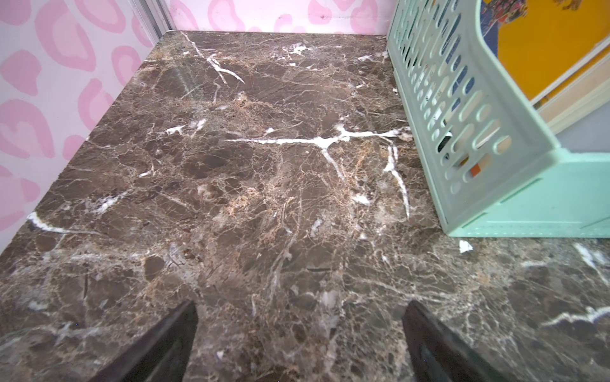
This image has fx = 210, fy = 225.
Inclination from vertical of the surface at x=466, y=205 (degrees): 1
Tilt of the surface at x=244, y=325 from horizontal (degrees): 0
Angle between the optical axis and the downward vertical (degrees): 30
